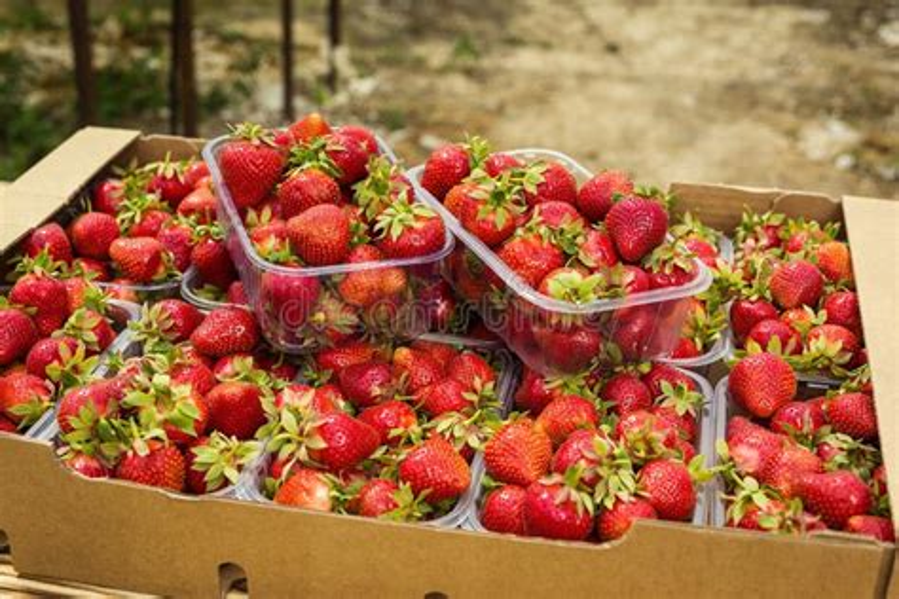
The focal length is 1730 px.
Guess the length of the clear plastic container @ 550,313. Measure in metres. about 0.174 m
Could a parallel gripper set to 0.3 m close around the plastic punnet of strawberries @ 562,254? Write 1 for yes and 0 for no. 1
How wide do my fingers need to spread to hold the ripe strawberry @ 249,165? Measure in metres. about 0.038 m
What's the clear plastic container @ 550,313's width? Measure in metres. about 0.111 m
